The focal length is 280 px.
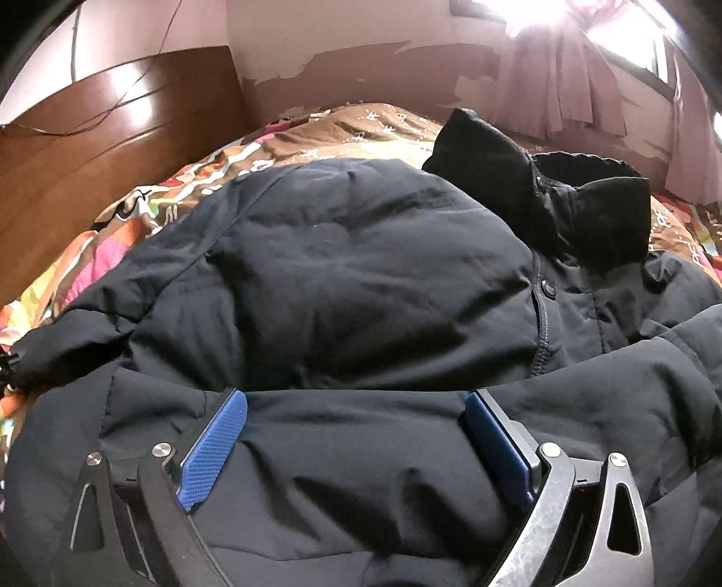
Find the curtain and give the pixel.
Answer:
(564, 90)

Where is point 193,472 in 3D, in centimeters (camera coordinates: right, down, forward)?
(-4.7, 4.5, 6.0)

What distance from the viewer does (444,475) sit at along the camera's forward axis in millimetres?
76

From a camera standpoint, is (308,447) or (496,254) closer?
(308,447)

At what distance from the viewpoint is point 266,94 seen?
33.12 inches

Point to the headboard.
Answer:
(90,149)

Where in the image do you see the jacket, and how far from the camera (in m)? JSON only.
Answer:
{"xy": [361, 280], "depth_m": 0.127}

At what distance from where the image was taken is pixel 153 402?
9.4cm

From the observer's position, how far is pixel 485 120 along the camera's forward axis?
670 mm

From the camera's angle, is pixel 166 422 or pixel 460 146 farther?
pixel 460 146

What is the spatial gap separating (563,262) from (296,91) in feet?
3.699

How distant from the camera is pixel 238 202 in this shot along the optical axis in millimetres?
164

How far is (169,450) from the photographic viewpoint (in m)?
0.062

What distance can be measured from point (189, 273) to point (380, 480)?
0.465ft

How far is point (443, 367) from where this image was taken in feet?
0.379

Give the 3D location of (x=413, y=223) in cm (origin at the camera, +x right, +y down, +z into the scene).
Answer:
(3.1, -5.0, 14.3)

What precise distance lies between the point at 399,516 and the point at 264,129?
2.762ft

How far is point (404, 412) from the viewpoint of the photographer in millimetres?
101

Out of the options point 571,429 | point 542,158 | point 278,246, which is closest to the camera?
point 571,429

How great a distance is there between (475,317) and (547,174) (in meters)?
0.197
